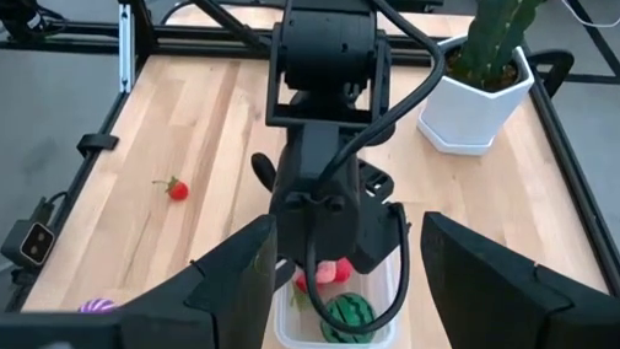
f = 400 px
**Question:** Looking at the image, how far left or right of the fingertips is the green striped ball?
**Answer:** 3.1 cm to the right

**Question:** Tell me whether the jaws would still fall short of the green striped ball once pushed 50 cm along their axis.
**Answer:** nope

